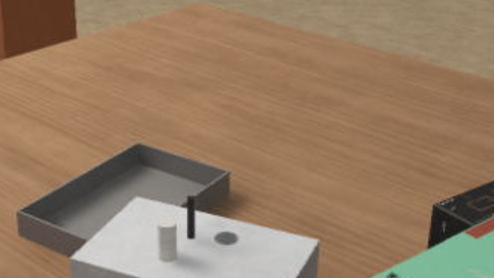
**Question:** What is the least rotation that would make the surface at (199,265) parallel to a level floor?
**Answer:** Approximately 0°.

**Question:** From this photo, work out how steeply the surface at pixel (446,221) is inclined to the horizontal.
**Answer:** Approximately 89°.

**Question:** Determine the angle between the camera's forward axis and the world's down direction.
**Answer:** Approximately 65°.

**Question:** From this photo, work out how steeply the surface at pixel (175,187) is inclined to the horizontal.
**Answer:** Approximately 0°.

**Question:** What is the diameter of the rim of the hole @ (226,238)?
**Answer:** Approximately 1.5 centimetres.

